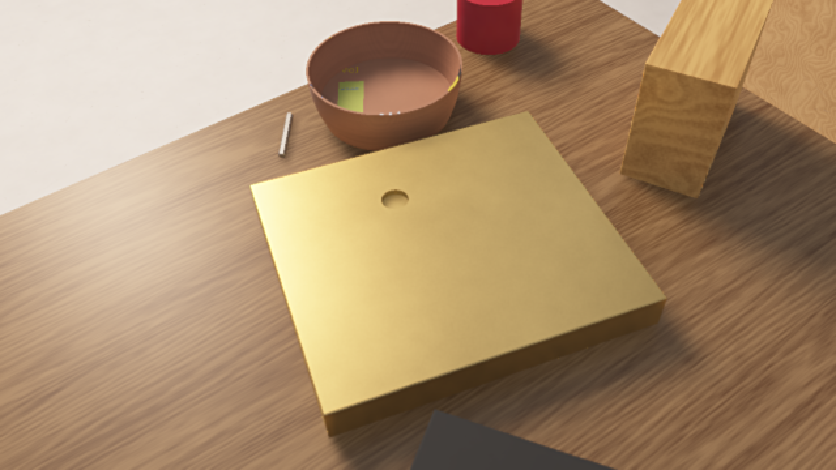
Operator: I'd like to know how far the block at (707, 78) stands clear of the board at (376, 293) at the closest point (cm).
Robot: around 3.3cm
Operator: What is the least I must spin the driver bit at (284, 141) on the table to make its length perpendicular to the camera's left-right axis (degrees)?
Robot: around 3 degrees
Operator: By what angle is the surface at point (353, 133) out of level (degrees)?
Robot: around 77 degrees
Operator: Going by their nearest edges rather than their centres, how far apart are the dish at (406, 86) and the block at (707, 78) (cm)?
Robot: around 9.4cm
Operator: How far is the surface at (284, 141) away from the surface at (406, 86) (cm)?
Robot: around 7.9cm
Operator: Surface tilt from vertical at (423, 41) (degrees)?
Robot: around 7 degrees
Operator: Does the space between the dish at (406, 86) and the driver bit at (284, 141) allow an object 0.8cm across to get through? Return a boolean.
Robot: true
